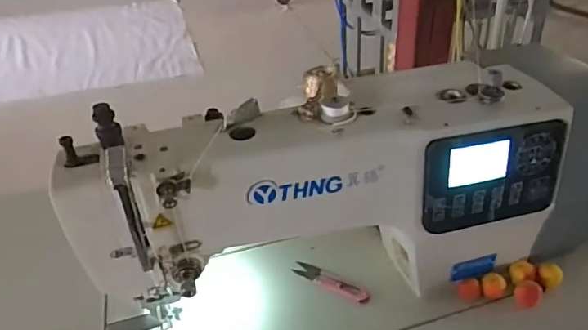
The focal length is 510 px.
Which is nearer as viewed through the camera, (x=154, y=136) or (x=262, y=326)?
(x=154, y=136)

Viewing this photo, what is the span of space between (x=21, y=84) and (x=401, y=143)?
8.368 feet

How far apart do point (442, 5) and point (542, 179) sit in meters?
0.686

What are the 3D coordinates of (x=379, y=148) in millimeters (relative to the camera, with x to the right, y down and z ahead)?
(75, -15, 439)

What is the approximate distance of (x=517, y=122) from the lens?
450mm

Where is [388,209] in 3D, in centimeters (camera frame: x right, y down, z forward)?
(8.8, 4.2, 46.7)

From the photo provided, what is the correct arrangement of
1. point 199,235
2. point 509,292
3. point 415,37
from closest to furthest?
1. point 199,235
2. point 509,292
3. point 415,37

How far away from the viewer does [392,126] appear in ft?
1.459

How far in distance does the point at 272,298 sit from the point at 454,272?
0.208 metres

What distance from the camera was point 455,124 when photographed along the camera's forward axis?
17.38 inches

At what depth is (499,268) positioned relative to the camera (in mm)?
564

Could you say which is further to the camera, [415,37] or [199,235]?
[415,37]

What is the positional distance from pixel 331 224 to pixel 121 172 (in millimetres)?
181

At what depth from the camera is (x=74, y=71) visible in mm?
2654

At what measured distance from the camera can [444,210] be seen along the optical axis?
0.472m

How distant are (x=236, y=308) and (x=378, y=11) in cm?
145.1

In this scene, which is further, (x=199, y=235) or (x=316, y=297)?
(x=316, y=297)

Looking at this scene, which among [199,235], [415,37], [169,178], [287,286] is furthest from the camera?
[415,37]

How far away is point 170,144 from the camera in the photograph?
1.461 ft

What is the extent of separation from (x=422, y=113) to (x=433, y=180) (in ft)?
0.202

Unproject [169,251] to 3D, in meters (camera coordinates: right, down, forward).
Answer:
(-0.104, 0.074, 0.445)

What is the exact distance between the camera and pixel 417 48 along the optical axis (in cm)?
112.9

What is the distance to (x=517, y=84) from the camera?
496mm
